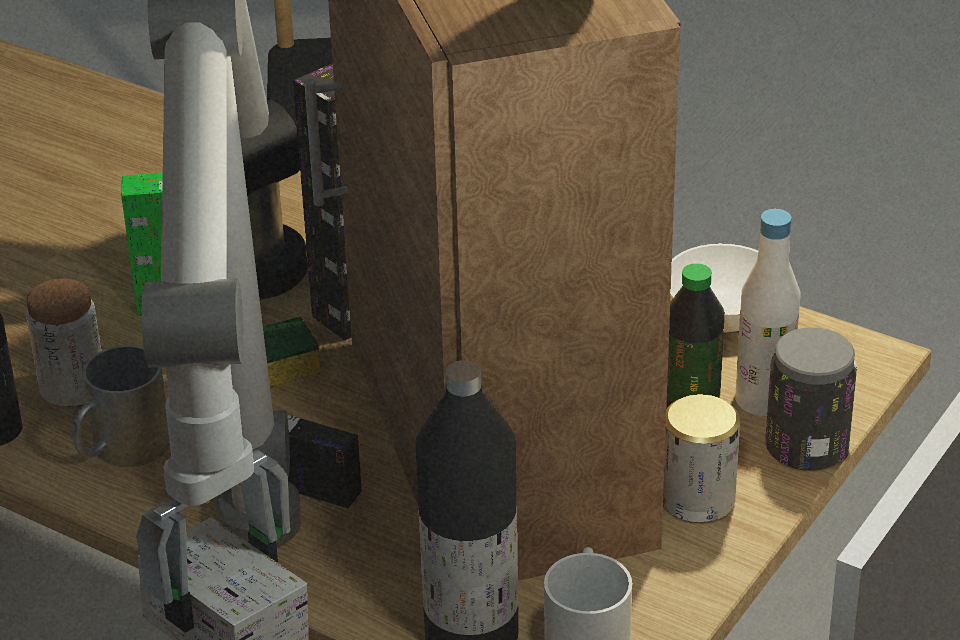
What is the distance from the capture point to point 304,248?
8.448 feet

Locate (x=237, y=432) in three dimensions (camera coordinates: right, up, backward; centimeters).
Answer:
(-18.6, -8.6, -173.3)

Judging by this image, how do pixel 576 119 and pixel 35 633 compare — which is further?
pixel 35 633

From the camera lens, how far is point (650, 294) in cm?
201.6

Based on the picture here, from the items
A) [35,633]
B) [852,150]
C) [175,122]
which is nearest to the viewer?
[175,122]

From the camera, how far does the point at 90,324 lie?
2.357 m

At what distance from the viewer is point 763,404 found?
92.86 inches

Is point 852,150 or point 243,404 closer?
point 243,404

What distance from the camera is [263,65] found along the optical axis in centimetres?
466.2

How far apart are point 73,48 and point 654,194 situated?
9.819 ft

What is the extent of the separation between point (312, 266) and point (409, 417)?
1.053 feet

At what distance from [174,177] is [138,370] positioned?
65.2 centimetres

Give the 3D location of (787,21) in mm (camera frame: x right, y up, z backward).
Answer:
(648, 629, -4763)

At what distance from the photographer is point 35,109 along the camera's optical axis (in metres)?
2.894

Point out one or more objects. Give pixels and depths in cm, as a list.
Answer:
- box (324, 462): 224.0 cm

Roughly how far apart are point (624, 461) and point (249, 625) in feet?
1.585

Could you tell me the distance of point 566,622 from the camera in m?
2.017

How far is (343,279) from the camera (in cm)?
244.0
